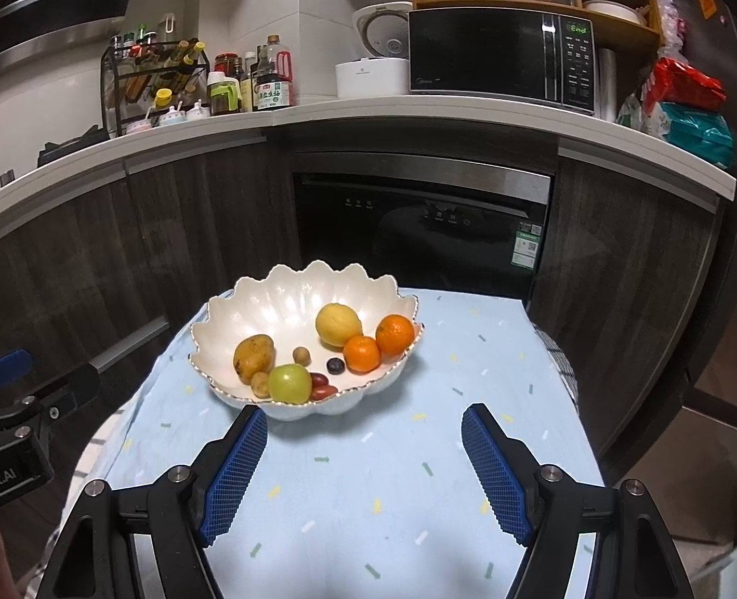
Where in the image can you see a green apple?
(289, 383)

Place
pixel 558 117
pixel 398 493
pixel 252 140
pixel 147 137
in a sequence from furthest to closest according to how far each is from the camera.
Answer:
pixel 252 140
pixel 147 137
pixel 558 117
pixel 398 493

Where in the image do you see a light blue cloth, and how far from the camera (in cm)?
(385,484), 25.1 cm

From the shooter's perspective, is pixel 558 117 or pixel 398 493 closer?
pixel 398 493

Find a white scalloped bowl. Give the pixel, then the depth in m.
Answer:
[281,302], 0.463 m

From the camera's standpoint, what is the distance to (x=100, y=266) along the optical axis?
435 mm

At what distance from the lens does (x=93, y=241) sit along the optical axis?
0.41m

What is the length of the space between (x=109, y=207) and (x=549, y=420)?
744mm

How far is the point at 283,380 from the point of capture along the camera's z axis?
30.6 cm

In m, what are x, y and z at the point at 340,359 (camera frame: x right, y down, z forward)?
(-0.033, 0.071, 0.373)

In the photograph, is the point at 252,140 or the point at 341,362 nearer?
the point at 341,362

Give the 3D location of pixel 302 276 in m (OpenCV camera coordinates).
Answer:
(-0.100, -0.035, 0.481)

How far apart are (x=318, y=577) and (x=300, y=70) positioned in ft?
3.43

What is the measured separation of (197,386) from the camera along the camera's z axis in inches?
13.78

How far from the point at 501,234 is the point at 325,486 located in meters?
0.49

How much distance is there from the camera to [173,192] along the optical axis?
1.741 ft

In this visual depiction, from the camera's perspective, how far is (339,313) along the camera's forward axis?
1.274 ft

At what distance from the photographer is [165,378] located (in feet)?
1.16

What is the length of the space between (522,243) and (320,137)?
476 mm

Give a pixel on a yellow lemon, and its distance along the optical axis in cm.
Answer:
[339,324], 38.3 cm

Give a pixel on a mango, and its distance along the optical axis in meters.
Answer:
(254, 358), 0.343 meters

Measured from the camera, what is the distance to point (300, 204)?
768 mm
